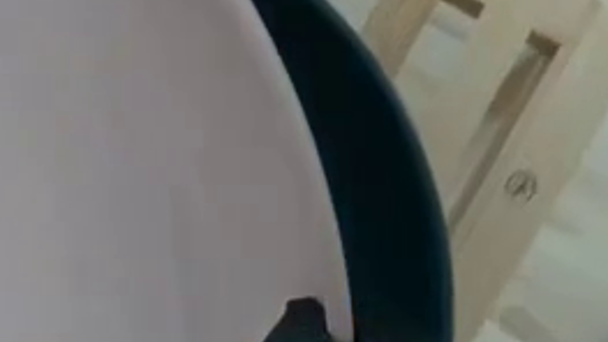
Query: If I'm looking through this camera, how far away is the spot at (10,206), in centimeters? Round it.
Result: 13
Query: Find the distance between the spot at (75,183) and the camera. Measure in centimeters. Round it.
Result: 13
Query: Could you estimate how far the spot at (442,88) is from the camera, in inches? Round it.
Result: 9
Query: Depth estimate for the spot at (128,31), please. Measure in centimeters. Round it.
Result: 11
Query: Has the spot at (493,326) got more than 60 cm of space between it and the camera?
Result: Nope.
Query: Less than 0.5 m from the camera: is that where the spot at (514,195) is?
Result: Yep.
